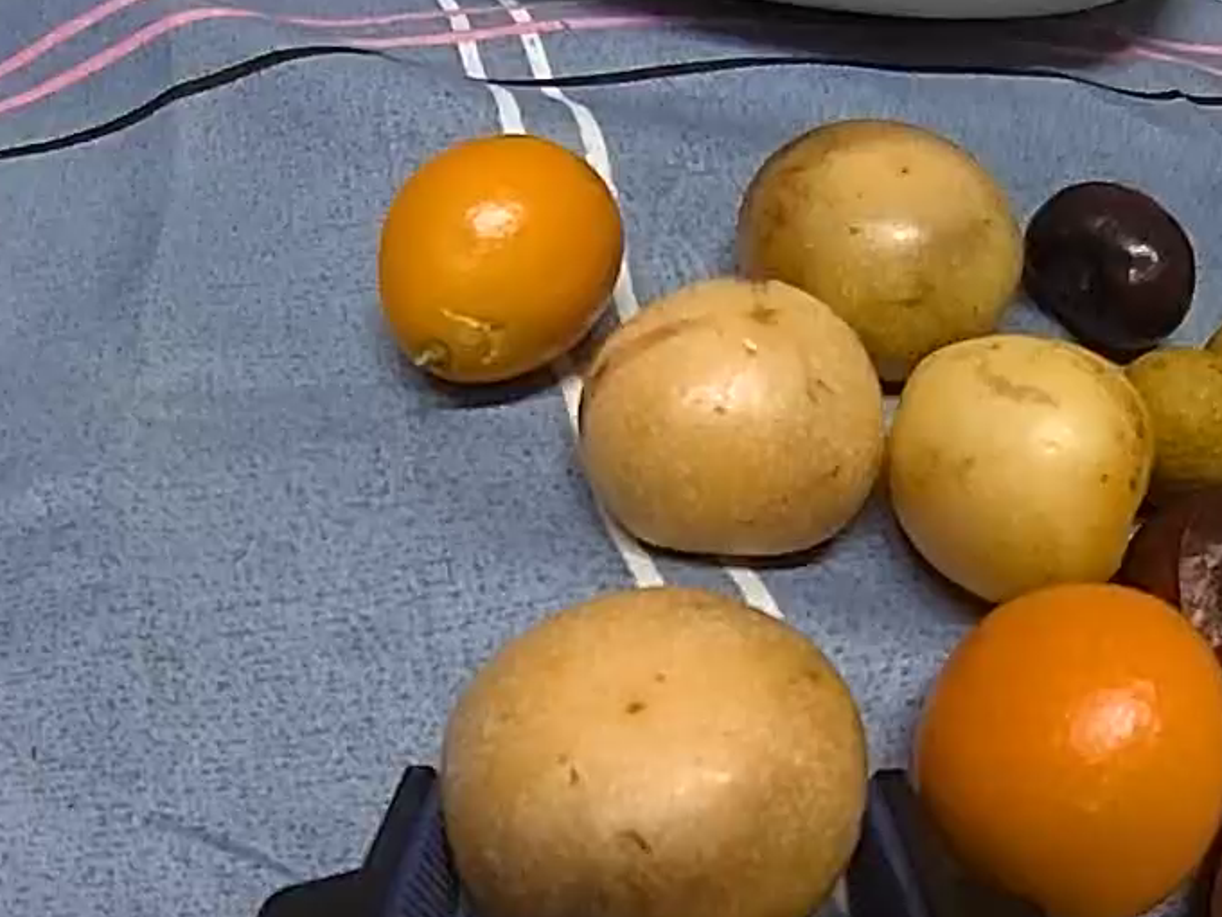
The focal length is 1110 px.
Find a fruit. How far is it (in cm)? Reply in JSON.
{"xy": [651, 786], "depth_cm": 9.8}
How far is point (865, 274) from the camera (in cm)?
15.8
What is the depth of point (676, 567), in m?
0.146
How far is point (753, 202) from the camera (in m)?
0.168
